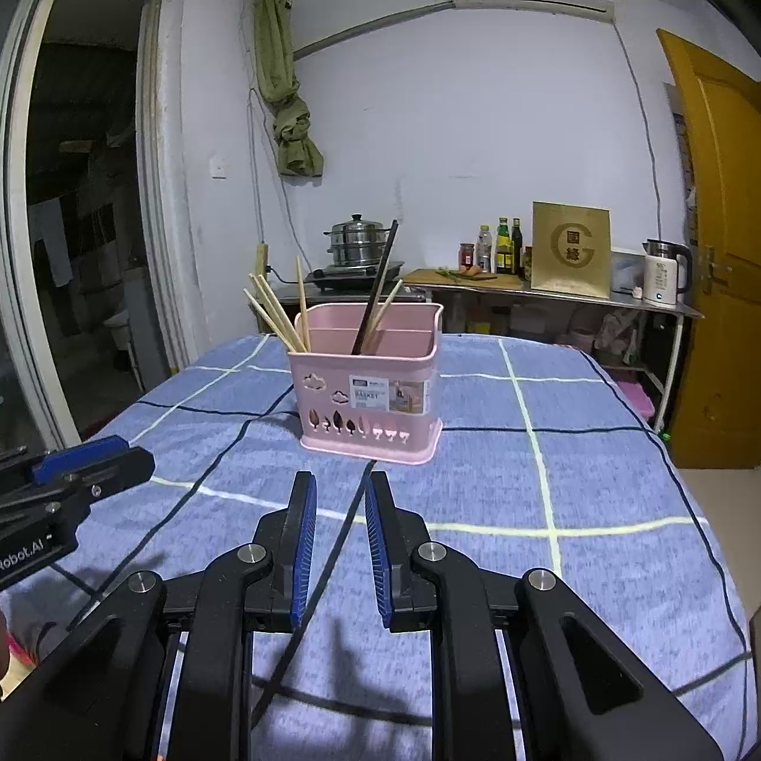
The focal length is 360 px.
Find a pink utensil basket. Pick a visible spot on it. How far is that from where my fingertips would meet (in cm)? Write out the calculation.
Where the fingertips would meet: pixel (340, 492), depth ≈ 12.9 cm
Pink utensil basket: pixel (364, 405), depth ≈ 34.5 cm
Forward = object depth - fingertip depth = 34.5 - 12.9 = 21.6 cm
Right of the fingertips ≈ 2.4 cm
Down from the fingertips ≈ -2.4 cm
Distance = √(forward² + right² + down²) = √(21.6² + 2.4² + (-2.4)²) = 21.9 cm
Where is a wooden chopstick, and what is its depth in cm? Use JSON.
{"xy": [302, 302], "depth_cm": 37.7}
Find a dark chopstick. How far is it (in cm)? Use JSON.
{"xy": [361, 334], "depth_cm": 34.2}
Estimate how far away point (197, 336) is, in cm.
131.3
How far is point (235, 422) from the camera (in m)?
0.450
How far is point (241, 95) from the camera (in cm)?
115.5
